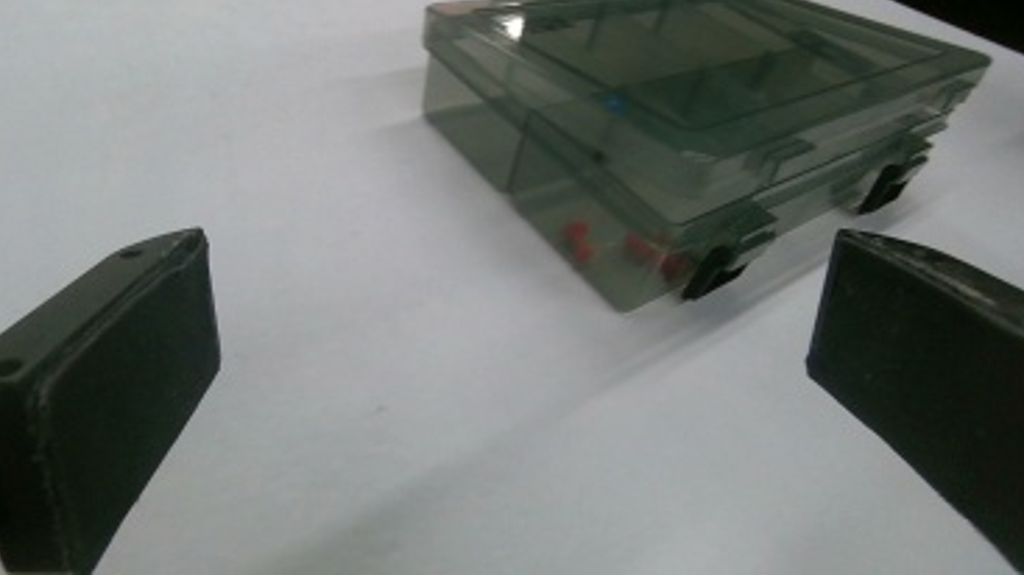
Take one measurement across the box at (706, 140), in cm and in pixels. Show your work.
True size ≈ 20.5 cm
Opposite edges: (469, 162), (947, 118)
Size in pixels = √((947 - 469)² + (162 - 118)²) = 480 px
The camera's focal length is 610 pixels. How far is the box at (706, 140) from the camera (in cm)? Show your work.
Depth = focal length × true size / size in pixels = 610 × 20.5 / 480 = 26.1 cm
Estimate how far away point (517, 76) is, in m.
0.210
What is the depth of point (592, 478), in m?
0.155
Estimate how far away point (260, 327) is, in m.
0.172
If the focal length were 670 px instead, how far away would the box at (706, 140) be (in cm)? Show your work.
Depth = focal length × true size / size in pixels = 670 × 20.5 / 480 = 28.6 cm
